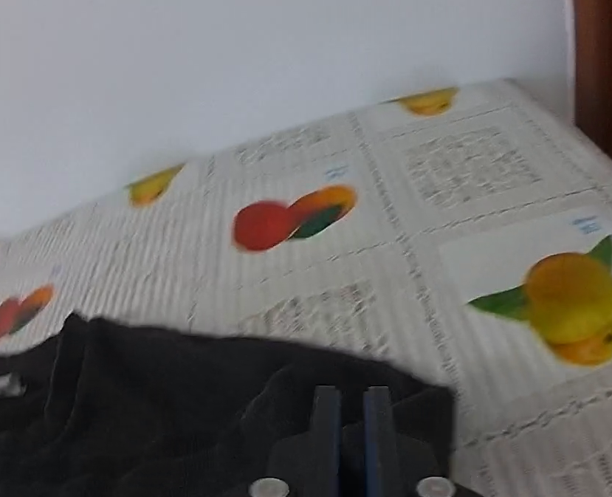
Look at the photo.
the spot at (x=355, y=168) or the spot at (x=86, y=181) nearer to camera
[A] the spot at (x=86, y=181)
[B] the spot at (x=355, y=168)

[B]

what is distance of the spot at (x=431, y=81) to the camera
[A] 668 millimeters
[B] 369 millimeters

[B]

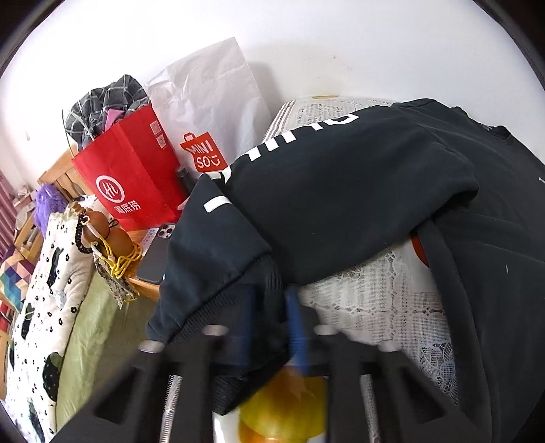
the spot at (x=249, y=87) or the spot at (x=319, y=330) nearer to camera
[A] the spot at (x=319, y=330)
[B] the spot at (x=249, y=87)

[A]

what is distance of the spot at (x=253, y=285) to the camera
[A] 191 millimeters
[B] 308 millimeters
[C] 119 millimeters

[C]

